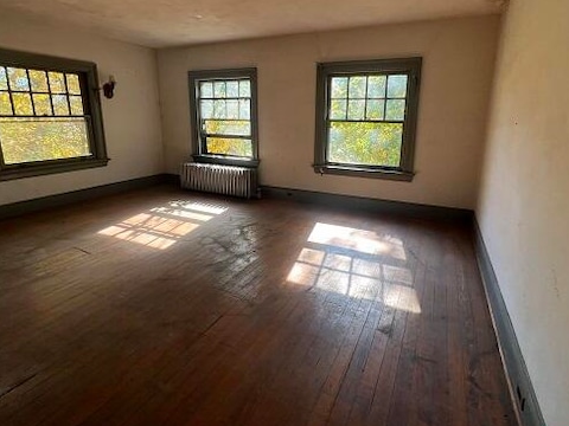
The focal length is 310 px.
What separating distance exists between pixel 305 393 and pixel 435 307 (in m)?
1.27

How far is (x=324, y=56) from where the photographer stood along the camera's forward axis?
4267 millimetres

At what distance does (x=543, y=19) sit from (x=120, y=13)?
167 inches

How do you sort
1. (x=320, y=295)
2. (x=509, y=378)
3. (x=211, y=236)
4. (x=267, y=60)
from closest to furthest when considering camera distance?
(x=509, y=378)
(x=320, y=295)
(x=211, y=236)
(x=267, y=60)

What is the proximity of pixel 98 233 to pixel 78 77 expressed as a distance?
2.71m

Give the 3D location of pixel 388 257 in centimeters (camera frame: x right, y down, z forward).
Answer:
(108, 44, 317)

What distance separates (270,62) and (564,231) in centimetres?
445

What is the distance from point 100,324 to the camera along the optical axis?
2.27m

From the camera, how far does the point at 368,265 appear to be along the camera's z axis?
3008 mm

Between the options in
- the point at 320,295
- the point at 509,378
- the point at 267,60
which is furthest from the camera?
the point at 267,60

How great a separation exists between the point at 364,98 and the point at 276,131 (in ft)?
4.91

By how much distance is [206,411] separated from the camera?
164 cm

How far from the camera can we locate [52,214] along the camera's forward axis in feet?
14.9

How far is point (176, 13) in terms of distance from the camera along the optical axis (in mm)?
3555

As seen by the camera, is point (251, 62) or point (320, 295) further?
point (251, 62)

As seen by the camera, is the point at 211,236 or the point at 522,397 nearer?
the point at 522,397

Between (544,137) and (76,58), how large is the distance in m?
5.75

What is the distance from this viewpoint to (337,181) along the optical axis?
472cm

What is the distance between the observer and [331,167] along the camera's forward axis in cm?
468

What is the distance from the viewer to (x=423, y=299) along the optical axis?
2471 millimetres

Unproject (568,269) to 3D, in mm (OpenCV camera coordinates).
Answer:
(1094, 212, 1152)

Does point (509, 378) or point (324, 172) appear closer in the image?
point (509, 378)

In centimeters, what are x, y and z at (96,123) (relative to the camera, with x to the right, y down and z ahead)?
(-302, -147, 505)
